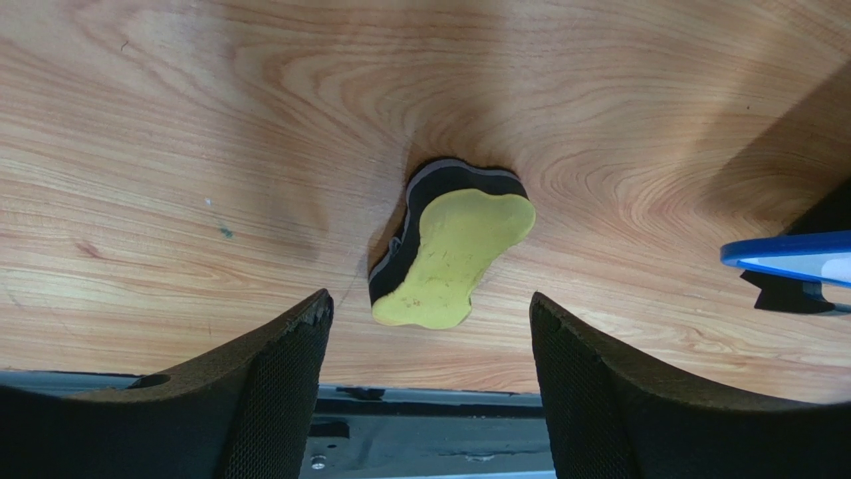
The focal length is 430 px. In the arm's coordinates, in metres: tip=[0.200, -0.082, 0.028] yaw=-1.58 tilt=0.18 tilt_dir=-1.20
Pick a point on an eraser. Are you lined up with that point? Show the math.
Eraser: at (455, 245)
Going straight down, the gripper lands at: (427, 288)
Error right in the image ≈ 0.009 m
Error up in the image ≈ 0.021 m
Image right, in the arm's axes = (cos(yaw), sin(yaw)) = (cos(-1.58), sin(-1.58)) = (-0.009, -1.000)
Image up, in the arm's axes = (-sin(yaw), cos(yaw)) = (1.000, -0.009)
Move = error right × image right + error up × image up = 0.009 × (-0.009, -1.000) + 0.021 × (1.000, -0.009) = (0.021, -0.009) m
New position = tip + move = (0.200, -0.082) + (0.021, -0.009) = (0.221, -0.091) m
Distance to move = √(0.021² + (-0.009)²) = 0.023 m
Lined up (within 0.02 m)? 0.023 ≥ 0.02, so no
